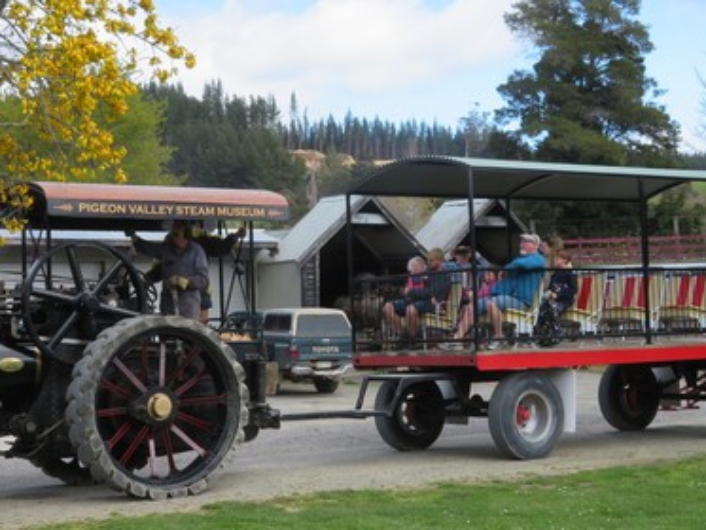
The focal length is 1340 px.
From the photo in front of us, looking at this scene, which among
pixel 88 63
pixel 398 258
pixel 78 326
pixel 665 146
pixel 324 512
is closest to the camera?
pixel 88 63

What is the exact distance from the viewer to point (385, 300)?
1362cm

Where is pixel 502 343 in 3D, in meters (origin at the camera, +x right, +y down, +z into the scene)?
(1.40, 0.74, 12.67)

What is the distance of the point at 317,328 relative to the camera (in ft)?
75.8

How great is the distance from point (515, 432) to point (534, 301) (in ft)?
4.41

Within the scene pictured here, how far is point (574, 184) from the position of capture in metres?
14.6

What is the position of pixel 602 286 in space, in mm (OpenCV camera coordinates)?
(2505, 219, 13633)

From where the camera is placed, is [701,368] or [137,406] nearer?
[137,406]

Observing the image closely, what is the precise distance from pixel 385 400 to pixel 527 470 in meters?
1.90

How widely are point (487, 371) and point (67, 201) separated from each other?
4.46m

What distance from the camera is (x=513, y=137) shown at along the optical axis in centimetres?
5485

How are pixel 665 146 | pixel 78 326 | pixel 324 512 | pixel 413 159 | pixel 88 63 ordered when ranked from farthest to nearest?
pixel 665 146
pixel 413 159
pixel 78 326
pixel 324 512
pixel 88 63

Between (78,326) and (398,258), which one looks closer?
(78,326)

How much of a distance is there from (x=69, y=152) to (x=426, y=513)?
3411 mm

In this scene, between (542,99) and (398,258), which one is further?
(542,99)

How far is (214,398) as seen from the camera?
10920 millimetres

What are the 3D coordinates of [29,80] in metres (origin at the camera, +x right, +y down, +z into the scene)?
(-1.70, -0.97, 6.96)

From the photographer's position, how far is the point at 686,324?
14431 millimetres

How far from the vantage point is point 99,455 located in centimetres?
989

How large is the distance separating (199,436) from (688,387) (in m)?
6.44

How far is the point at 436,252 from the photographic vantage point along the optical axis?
532 inches

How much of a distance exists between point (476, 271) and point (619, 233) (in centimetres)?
3992

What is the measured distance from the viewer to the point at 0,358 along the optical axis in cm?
1024
